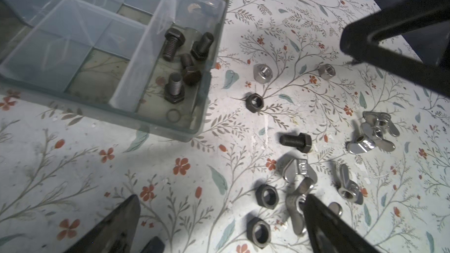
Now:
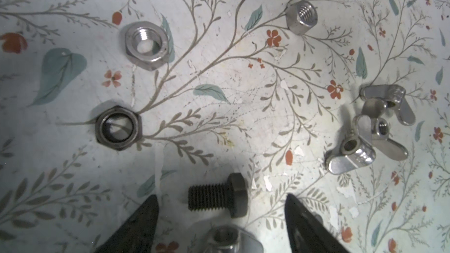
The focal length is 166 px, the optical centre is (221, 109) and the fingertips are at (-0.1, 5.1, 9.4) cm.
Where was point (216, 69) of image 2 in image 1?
[287, 88]
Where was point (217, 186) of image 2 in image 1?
[295, 135]
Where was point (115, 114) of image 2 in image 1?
[255, 96]
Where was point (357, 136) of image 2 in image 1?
[363, 133]
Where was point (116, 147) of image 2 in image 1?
[253, 110]
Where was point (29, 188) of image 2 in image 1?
[222, 118]
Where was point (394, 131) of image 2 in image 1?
[386, 137]
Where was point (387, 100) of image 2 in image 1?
[380, 120]
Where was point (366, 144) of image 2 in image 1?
[369, 138]
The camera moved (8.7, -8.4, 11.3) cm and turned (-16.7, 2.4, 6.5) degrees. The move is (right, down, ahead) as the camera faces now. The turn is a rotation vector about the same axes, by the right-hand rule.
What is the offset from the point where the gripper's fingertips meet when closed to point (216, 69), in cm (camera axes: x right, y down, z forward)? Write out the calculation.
In image 1: (287, 88)
Lens distortion: small
Without the rotation = (287, 88) rotated by (16.7, -2.4, -6.5) degrees = (279, 28)
Shift in x = 279 - 216 = 63 px
Pixels from centre = 279 - 221 = 58 px
Depth = (focal length * move right - pixels from centre * move ahead) / shift = (166 * 8.7 - 58 * 11.3) / 63 = (1444.2 - 655.4) / 63 = 788.8 / 63 = 12.5 cm
Right of the camera = (x - centre x) * depth / focal length = (216 - 221) * 12.5 / 166 = -0.4 cm
Down from the camera = (y - centre y) * depth / focal length = (69 - 109) * 12.5 / 166 = -3.0 cm
From the fingertips = (right, down, depth) - fingertips = (-0.4, -3.0, 12.5) - (-0.1, 5.1, 9.4) = (-0.3, -8.1, 3.1) cm
Would closing now pinch that exact spot? no
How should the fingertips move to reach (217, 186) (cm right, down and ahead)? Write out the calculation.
In image 1: (295, 135)
Lens distortion: small
Without the rotation = (295, 135) rotated by (16.7, -2.4, -6.5) degrees = (287, 78)
Shift in y = 78 - 186 = -108 px
Pixels from centre = 78 - 109 = -31 px
Depth = (focal length * move down - pixels from centre * move ahead) / shift = (166 * (-8.4) - (-31) * 11.3) / (-108) = (-1394.4 - (-350.3)) / (-108) = -1044.1 / (-108) = 9.7 cm
Right of the camera ≈ -0.2 cm
Down from the camera ≈ 4.2 cm
From the fingertips = (right, down, depth) - fingertips = (-0.2, 4.2, 9.7) - (-0.1, 5.1, 9.4) = (-0.1, -0.9, 0.3) cm
Would closing now pinch that exact spot? maybe
